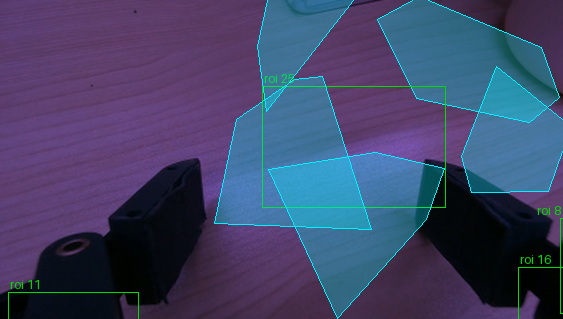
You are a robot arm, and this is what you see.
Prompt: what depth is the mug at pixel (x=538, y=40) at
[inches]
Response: 5.0 inches

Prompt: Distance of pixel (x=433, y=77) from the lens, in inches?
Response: 5.4 inches

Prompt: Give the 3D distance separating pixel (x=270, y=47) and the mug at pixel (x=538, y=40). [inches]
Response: 4.8 inches

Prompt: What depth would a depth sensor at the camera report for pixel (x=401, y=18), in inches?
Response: 6.2 inches

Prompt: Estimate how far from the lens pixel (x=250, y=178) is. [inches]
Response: 4.4 inches

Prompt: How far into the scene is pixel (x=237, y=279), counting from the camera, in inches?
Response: 3.7 inches

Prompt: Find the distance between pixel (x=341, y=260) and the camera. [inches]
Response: 3.8 inches

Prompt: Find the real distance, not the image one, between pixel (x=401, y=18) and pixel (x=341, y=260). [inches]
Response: 5.3 inches

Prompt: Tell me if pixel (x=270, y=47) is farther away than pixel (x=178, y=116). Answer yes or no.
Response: Yes

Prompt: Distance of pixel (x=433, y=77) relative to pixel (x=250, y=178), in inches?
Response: 3.9 inches

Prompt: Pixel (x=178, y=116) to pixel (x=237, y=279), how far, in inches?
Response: 2.8 inches

